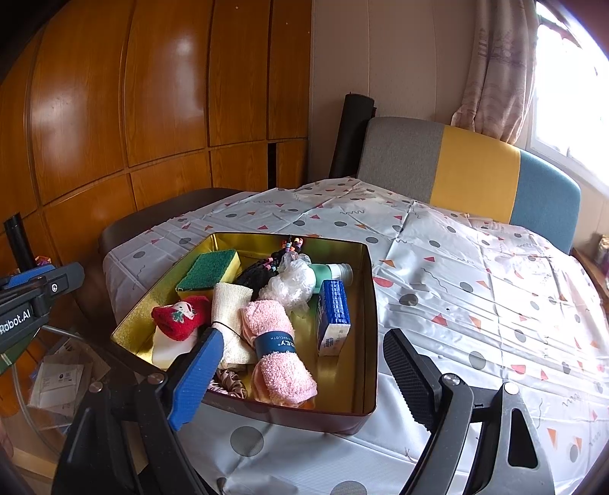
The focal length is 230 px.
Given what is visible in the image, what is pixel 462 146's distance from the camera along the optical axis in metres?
0.722

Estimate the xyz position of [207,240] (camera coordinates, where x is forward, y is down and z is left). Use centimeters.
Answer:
(38.5, -4.5, 16.7)

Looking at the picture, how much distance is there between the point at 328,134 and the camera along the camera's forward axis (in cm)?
133.7

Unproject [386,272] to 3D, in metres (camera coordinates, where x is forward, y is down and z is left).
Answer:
(0.386, 0.010, -0.145)

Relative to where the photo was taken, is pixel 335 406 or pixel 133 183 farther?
pixel 133 183

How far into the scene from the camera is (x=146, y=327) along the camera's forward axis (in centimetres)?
24.8

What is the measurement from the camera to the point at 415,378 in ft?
0.240

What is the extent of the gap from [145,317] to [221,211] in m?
0.451

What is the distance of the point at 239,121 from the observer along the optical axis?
96.0cm

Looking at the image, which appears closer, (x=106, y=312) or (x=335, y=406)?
(x=335, y=406)

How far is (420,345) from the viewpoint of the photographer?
0.256 m

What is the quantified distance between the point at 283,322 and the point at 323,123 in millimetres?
1463

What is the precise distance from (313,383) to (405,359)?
0.133 metres

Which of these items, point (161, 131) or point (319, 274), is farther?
point (161, 131)

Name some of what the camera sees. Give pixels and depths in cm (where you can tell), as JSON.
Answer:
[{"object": "table", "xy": [476, 289], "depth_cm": 35.0}, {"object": "clear plastic bag", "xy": [291, 284]}, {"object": "blue tissue pack", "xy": [333, 318], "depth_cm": 22.1}, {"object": "banded pink towel roll", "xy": [278, 350], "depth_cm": 20.8}, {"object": "white block", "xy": [168, 348], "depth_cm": 21.9}, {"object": "cream cloth roll", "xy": [232, 316], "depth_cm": 24.5}]

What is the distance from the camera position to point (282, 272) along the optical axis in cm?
28.3

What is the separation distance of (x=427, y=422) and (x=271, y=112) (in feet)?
4.572

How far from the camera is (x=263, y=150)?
1166 mm
